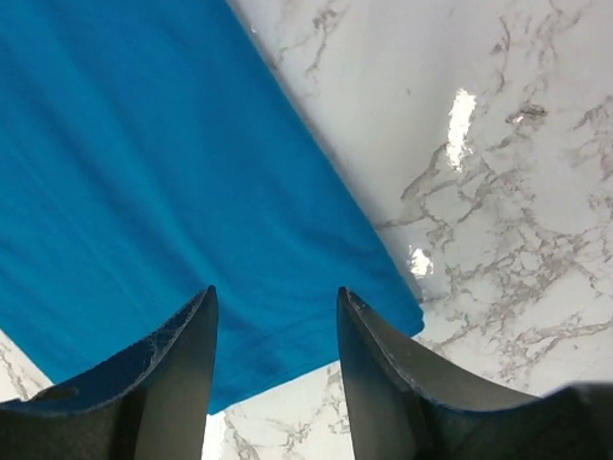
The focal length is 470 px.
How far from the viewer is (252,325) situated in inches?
8.95

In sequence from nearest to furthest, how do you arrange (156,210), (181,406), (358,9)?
1. (181,406)
2. (358,9)
3. (156,210)

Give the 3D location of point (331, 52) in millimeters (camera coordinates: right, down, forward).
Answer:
(9, -66, 176)

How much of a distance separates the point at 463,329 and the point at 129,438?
17.4 centimetres

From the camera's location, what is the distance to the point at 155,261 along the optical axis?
0.224 metres

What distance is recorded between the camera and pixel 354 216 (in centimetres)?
19.8

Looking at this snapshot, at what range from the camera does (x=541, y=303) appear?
19.8 cm

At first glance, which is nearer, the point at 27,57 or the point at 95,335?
the point at 27,57

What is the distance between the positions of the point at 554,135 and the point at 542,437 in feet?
0.520

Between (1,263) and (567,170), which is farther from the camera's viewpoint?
(1,263)

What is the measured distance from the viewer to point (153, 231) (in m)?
0.218

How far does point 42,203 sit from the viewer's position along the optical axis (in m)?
0.224

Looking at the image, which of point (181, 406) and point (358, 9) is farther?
point (358, 9)

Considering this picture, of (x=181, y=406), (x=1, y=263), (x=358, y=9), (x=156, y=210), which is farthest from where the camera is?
(x=1, y=263)

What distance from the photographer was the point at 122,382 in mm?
78

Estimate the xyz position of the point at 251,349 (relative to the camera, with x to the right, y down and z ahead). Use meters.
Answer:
(-0.028, 0.060, 0.233)

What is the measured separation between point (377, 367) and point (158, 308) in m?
0.170

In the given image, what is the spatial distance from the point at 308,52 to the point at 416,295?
0.361 ft

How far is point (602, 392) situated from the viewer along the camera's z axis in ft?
0.112

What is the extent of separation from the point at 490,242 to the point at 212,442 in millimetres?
190

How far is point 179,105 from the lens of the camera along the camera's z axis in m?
0.192

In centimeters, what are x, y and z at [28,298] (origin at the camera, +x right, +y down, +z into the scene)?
(-15.3, 3.8, 25.0)

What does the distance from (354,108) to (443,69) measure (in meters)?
0.034
